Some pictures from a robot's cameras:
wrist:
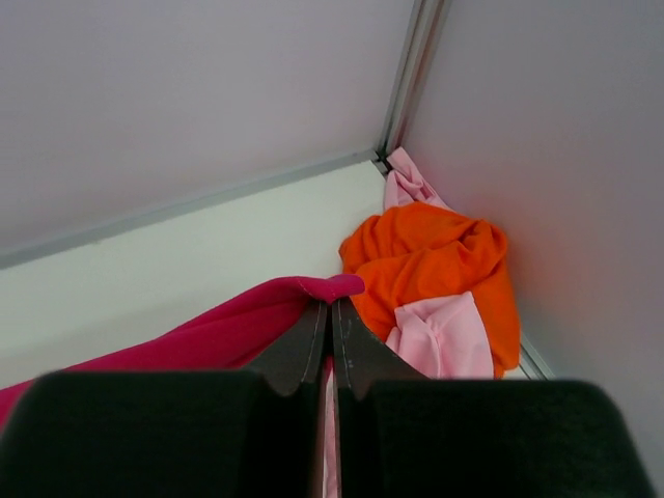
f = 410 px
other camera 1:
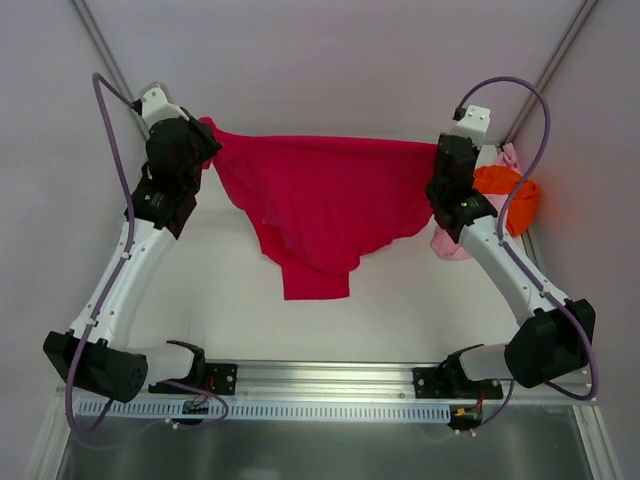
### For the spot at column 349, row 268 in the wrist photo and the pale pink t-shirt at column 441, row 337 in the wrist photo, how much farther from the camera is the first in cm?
~11.4 centimetres

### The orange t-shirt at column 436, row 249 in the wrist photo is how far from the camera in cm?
~47.0 centimetres

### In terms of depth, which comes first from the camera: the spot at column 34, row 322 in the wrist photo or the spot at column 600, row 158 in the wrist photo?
the spot at column 600, row 158 in the wrist photo

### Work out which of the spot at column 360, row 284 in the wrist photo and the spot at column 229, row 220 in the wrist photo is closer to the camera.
the spot at column 360, row 284 in the wrist photo

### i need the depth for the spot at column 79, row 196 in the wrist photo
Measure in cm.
~47.5 centimetres

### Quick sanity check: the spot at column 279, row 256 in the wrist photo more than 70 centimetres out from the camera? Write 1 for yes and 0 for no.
0

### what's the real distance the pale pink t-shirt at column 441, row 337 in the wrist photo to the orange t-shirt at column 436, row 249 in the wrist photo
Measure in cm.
~12.3 centimetres

